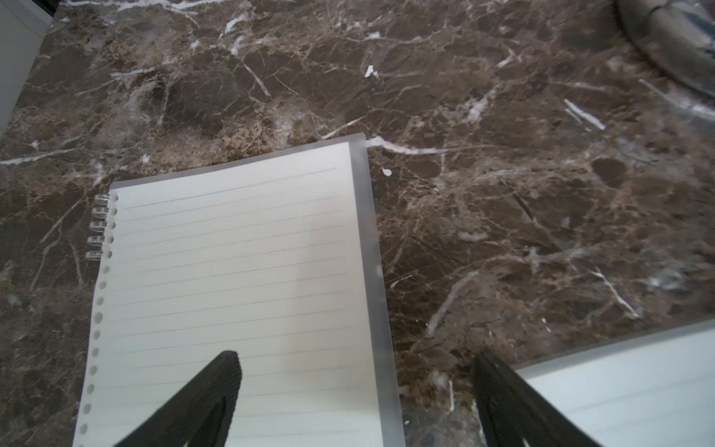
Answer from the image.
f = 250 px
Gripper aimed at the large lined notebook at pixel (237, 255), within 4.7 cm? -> Nope.
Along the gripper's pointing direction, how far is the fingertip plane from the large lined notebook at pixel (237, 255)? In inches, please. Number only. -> 2.8
